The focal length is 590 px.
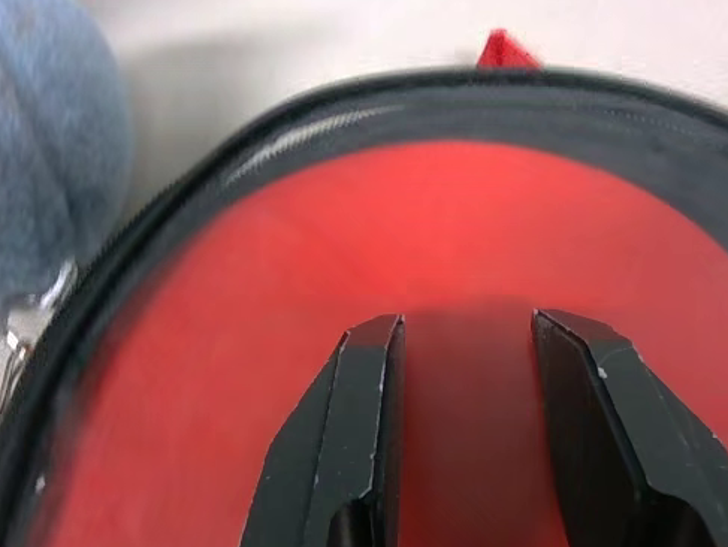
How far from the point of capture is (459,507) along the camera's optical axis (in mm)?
87

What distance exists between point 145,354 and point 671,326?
0.10 meters

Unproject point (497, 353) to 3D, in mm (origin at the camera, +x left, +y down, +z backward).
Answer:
(-24, 14, -103)

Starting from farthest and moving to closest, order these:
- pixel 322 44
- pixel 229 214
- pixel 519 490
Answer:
pixel 322 44 > pixel 229 214 > pixel 519 490

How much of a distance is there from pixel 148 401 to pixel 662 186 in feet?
0.36

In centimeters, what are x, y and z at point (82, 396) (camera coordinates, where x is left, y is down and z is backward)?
(5.1, 2.2, -10.9)

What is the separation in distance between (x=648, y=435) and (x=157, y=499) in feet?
0.25

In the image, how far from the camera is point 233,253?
0.12 m

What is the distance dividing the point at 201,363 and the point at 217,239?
0.088 feet

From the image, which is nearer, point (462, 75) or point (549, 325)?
point (549, 325)

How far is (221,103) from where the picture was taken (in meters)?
0.18

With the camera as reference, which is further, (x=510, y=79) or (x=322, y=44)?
(x=322, y=44)

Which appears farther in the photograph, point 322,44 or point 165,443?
point 322,44

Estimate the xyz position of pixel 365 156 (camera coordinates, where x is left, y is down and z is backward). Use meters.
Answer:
(0.000, -0.026, -0.130)

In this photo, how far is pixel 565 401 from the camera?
83 millimetres

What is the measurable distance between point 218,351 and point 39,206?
54 mm

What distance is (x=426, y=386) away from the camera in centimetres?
10.1

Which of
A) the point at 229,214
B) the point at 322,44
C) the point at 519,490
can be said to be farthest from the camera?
the point at 322,44

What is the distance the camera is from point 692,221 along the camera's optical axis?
114 millimetres

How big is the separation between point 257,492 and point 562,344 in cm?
4.9

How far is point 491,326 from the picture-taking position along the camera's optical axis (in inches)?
4.18

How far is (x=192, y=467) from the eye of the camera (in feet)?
0.33

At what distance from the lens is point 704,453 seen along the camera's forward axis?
6.2 cm
